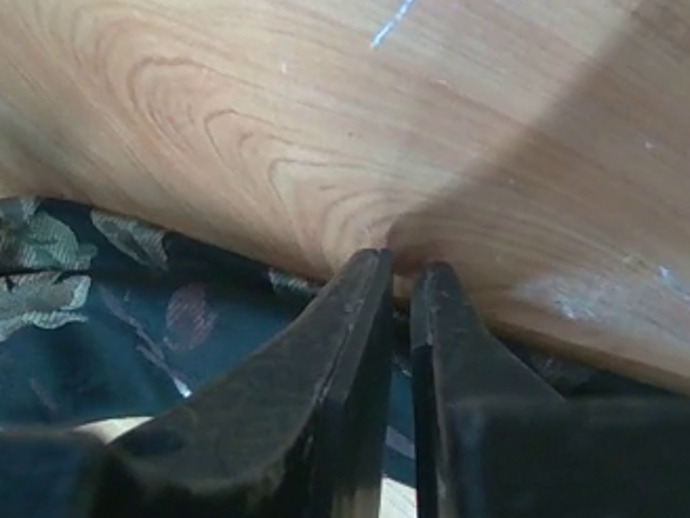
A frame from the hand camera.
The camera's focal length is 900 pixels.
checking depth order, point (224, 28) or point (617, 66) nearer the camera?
point (617, 66)
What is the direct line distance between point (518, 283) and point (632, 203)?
2.6 centimeters
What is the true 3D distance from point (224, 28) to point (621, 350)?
8.1 centimeters
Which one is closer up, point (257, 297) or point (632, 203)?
point (632, 203)
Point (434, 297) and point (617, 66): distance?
3.8 centimeters
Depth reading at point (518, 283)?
14.3 centimeters
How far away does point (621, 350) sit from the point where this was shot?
14.1 centimeters
